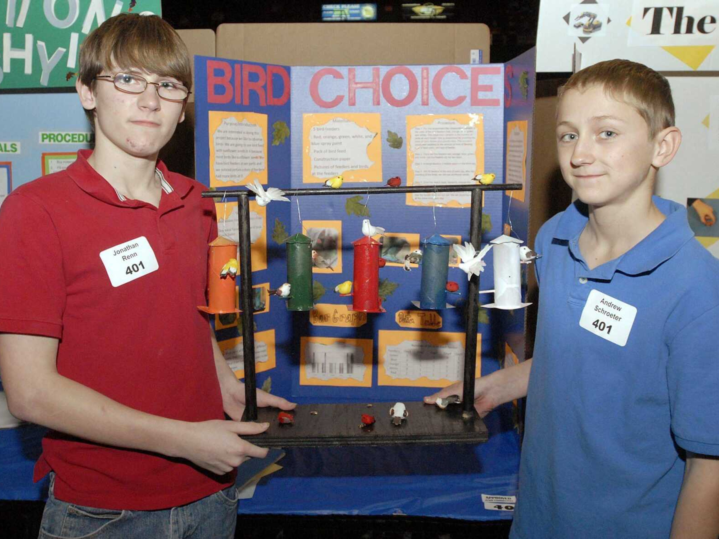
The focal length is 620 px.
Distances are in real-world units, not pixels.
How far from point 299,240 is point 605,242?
1.89 feet

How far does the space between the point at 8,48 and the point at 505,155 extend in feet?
5.23

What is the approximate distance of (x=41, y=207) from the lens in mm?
1051

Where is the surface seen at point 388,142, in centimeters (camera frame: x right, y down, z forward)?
(9, -40, 198)

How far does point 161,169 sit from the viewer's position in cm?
131

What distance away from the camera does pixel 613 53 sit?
1.63 metres

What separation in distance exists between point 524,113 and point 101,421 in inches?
51.2

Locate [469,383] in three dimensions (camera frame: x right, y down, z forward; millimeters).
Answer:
(232, 239, 1311)

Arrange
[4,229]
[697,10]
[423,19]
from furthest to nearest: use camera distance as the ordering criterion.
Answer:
[423,19] > [697,10] > [4,229]

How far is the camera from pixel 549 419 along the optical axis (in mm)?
1159

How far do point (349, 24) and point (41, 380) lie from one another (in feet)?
5.15

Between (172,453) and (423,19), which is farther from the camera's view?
(423,19)

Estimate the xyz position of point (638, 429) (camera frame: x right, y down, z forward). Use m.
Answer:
(0.46, 0.27, 1.03)

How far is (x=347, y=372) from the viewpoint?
2115mm

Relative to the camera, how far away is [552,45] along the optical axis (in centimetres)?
162

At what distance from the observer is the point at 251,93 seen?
185 centimetres

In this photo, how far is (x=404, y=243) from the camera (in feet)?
6.59

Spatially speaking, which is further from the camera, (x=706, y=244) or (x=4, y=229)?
(x=706, y=244)

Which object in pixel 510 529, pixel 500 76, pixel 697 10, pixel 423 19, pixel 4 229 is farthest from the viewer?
pixel 423 19

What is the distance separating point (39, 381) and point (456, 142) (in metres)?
1.38

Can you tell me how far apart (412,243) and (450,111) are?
430mm

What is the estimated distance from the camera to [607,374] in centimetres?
106

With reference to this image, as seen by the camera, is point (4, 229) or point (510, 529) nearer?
point (4, 229)
